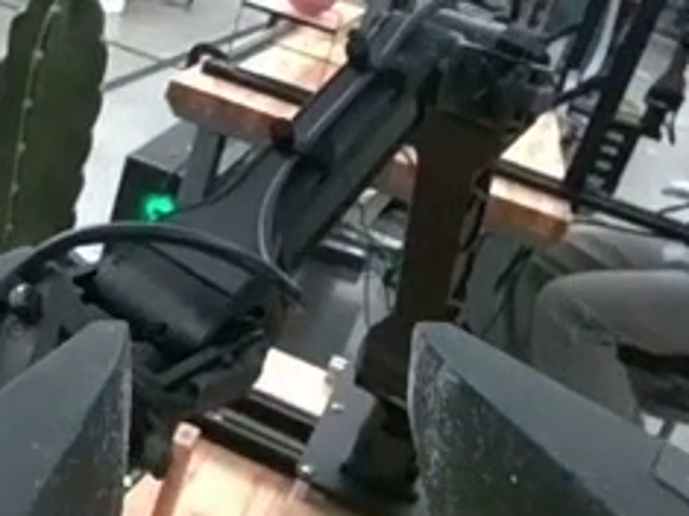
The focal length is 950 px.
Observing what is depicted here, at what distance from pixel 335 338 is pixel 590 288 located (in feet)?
2.512

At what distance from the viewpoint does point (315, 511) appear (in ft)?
2.505

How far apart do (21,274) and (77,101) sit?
287 millimetres

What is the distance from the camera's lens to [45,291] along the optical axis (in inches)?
12.90

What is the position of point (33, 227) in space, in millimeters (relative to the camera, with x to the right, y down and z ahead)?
(-211, -21, 621)

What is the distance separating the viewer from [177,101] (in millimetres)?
1863

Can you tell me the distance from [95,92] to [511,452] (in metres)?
0.551

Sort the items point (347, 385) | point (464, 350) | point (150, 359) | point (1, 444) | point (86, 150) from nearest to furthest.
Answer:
point (1, 444), point (464, 350), point (150, 359), point (86, 150), point (347, 385)

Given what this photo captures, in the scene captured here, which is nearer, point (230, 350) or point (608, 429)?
point (608, 429)

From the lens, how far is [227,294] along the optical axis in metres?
0.393

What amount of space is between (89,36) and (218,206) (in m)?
0.206

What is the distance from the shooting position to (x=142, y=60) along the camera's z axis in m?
4.651

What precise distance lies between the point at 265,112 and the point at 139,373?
1.536 m

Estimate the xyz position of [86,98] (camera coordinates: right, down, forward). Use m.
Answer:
(-0.167, -0.103, 0.590)

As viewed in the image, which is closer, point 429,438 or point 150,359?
point 429,438

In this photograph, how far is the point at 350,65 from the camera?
0.483m

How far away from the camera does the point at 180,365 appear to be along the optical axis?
0.370 metres

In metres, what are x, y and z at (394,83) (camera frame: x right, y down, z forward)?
(0.023, -0.088, 0.481)

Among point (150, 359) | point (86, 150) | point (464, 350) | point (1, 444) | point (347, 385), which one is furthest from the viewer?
point (347, 385)

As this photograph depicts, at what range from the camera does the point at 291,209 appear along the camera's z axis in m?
0.436

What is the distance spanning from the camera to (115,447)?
0.306ft

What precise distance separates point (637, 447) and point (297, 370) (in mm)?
858
